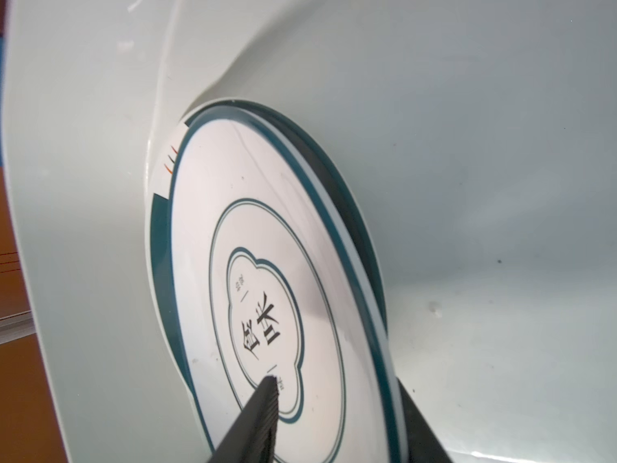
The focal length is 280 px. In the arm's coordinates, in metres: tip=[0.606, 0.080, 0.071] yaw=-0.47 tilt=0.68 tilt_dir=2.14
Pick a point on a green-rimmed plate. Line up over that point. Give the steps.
Green-rimmed plate: pixel (158, 250)
Where the gripper would land: (348, 367)
Gap right in the image ≈ -0.166 m
Gap up in the image ≈ 0.024 m
Image right, in the arm's axes = (cos(yaw), sin(yaw)) = (cos(-0.47), sin(-0.47)) = (0.892, -0.453)
Image up, in the arm's axes = (-sin(yaw), cos(yaw)) = (0.453, 0.892)
Move = gap right * image right + gap up * image up = -0.166 * (0.892, -0.453) + 0.024 * (0.453, 0.892) = (-0.137, 0.097) m
Goal = tip + move = (0.606, 0.080) + (-0.137, 0.097) = (0.469, 0.177) m
Length of the move = sqrt((-0.137)^2 + 0.097^2) = 0.168 m
Lined up before the move (within 0.02 m)? 0.168 >= 0.02, so no
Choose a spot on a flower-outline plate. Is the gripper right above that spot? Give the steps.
Flower-outline plate: pixel (263, 292)
Where the gripper would land: (348, 367)
Gap right in the image ≈ -0.053 m
Gap up in the image ≈ 0.017 m
Image right, in the arm's axes = (cos(yaw), sin(yaw)) = (cos(-0.47), sin(-0.47)) = (0.892, -0.453)
Image up, in the arm's axes = (-sin(yaw), cos(yaw)) = (0.453, 0.892)
Move = gap right * image right + gap up * image up = -0.053 * (0.892, -0.453) + 0.017 * (0.453, 0.892) = (-0.040, 0.039) m
Goal = tip + move = (0.606, 0.080) + (-0.040, 0.039) = (0.566, 0.119) m
Length of the move = sqrt((-0.040)^2 + 0.039^2) = 0.056 m
Lined up (within 0.02 m)? 0.056 >= 0.02, so no
